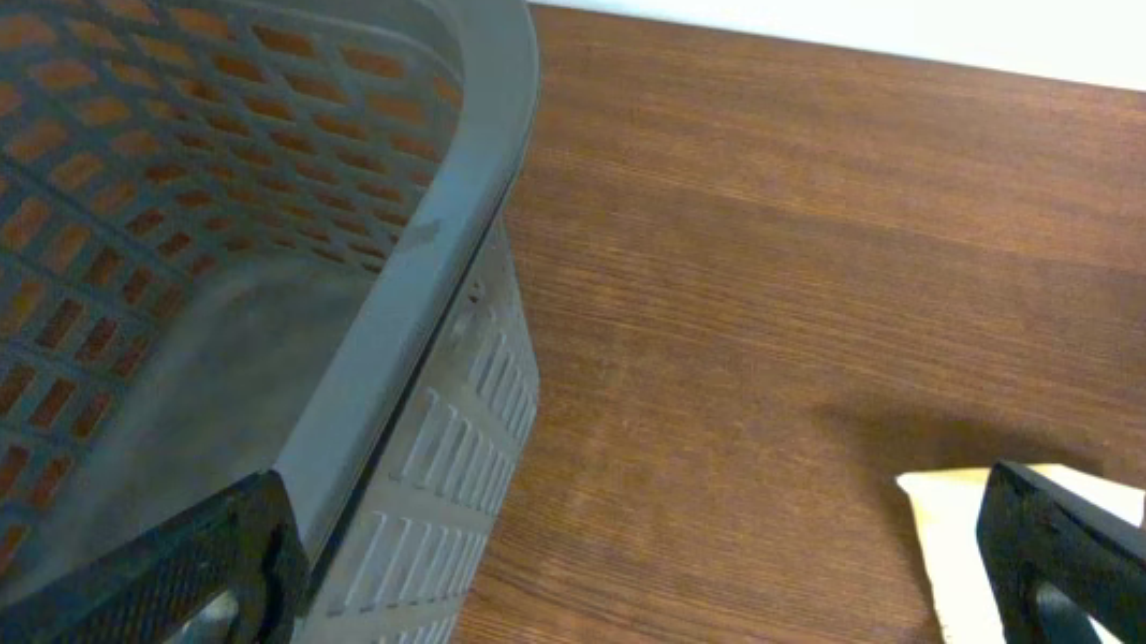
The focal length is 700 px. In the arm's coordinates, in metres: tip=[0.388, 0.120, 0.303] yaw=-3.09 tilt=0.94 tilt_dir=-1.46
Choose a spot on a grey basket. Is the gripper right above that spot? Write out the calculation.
Grey basket: at (245, 56)
Going straight down, the gripper lands at: (680, 591)
Gap right in the picture ~ -0.158 m
Gap up in the picture ~ 0.175 m
Picture right, in the arm's axes = (cos(yaw), sin(yaw)) = (cos(-3.09), sin(-3.09)) = (-0.999, -0.052)
Picture up, in the arm's axes = (-sin(yaw), cos(yaw)) = (0.052, -0.999)
Move = gap right * picture right + gap up * picture up = -0.158 * (-0.999, -0.052) + 0.175 * (0.052, -0.999) = (0.167, -0.167) m
New position = tip + move = (0.388, 0.120) + (0.167, -0.167) = (0.555, -0.047) m
Distance to move = sqrt(0.167**2 + (-0.167)**2) = 0.236 m
Lined up (within 0.02 m)? 0.236 >= 0.02, so no
